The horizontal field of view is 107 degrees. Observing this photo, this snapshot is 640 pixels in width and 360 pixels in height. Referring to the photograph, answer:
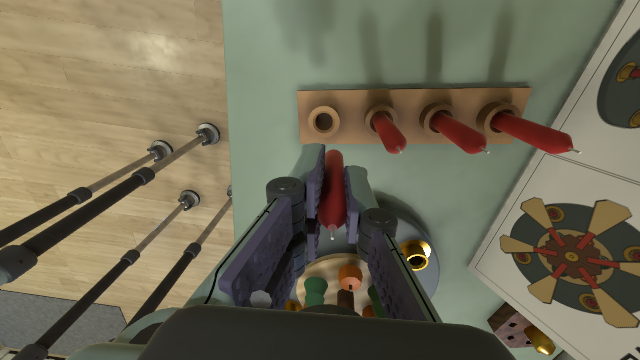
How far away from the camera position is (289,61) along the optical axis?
20.8 centimetres

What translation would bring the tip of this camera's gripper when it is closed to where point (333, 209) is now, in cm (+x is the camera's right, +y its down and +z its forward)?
(-0.1, 0.6, -2.6)

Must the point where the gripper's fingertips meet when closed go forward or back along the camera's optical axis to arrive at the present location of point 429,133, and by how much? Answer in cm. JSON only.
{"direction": "forward", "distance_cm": 7.7}

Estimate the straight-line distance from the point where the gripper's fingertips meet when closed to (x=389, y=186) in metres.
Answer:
0.143

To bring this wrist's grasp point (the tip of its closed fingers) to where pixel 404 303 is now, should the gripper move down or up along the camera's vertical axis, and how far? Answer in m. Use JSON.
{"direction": "down", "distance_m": 0.027}

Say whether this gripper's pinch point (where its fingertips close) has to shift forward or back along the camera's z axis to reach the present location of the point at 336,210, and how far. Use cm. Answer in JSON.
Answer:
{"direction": "back", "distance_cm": 2.6}

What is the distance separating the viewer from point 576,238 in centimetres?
20.7

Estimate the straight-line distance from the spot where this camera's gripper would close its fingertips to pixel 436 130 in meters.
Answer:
0.132

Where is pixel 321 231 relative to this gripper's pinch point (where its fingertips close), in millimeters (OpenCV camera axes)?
(-6, 51, 136)

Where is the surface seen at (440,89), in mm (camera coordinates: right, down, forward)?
(104, -78, 205)

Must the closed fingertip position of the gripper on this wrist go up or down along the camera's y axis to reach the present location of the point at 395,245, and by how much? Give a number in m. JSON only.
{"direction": "down", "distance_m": 0.017}

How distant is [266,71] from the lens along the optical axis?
0.213 m

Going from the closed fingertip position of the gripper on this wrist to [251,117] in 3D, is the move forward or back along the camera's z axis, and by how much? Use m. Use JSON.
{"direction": "forward", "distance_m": 0.101}

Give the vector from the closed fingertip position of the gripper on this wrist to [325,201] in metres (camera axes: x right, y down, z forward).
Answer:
(-0.005, 0.003, -0.020)

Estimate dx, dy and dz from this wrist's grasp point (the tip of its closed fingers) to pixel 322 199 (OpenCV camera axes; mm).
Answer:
(-6, 3, -17)

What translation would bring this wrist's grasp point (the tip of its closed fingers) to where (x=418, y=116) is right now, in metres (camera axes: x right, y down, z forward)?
(0.082, -0.065, 0.084)

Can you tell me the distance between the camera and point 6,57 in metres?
0.957

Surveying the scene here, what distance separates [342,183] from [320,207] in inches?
0.98

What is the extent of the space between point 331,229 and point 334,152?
0.243 feet
